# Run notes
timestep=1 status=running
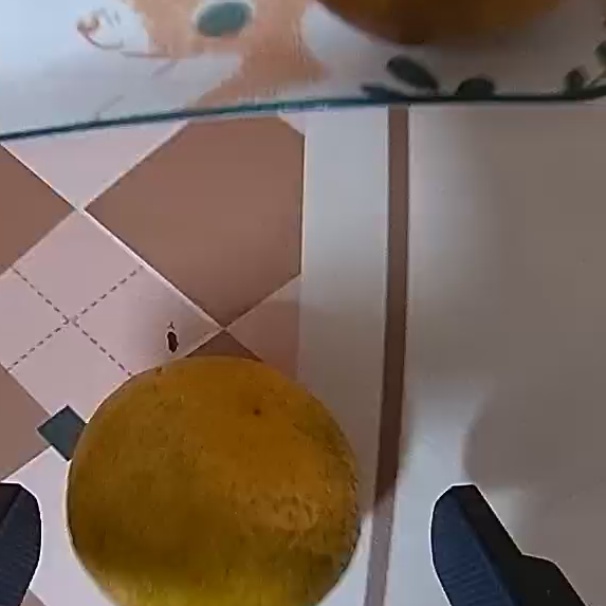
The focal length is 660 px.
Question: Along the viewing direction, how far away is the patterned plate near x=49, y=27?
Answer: about 6 in

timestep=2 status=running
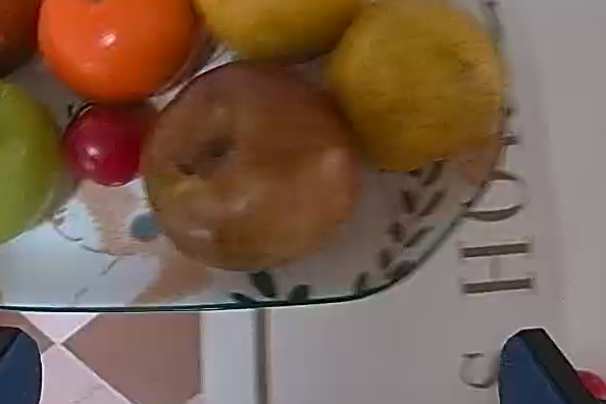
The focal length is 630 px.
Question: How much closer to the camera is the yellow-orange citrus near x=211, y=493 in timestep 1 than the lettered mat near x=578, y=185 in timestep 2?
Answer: 5 in

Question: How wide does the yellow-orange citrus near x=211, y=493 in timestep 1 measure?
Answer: about 2 in

